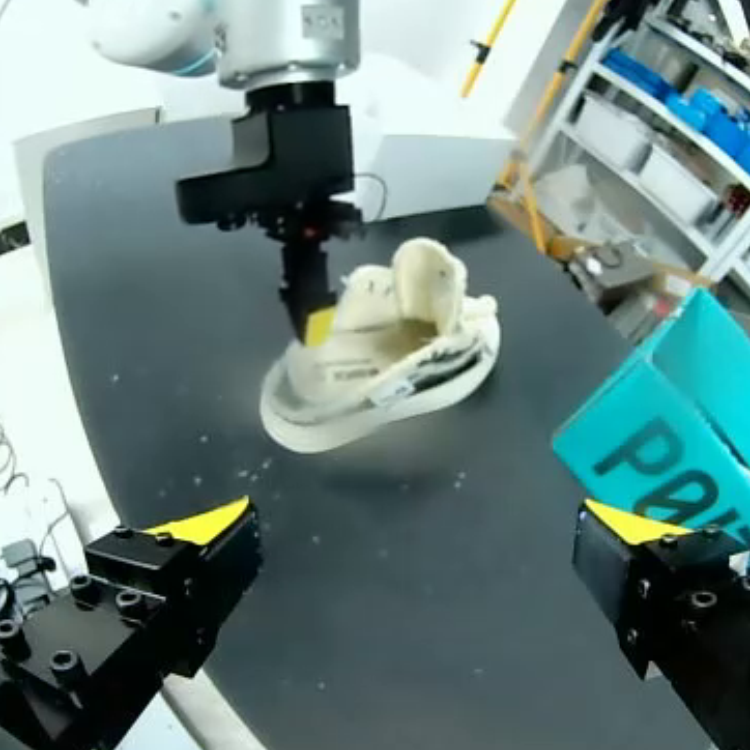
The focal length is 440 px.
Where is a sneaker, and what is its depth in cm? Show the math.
Location: (409, 311)
Opposite edges: (342, 296), (409, 418)
Size in the image = sqrt((409 - 342)^2 + (418 - 296)^2) = 139 px
Real size: about 12.4 cm
Depth = focal length * real size / size in the image = 440 * 12.4 / 139 = 39.3 cm
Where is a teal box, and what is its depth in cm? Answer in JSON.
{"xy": [695, 423], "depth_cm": 31.9}
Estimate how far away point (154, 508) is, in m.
0.268
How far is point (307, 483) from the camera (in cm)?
33.1
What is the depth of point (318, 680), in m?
0.237
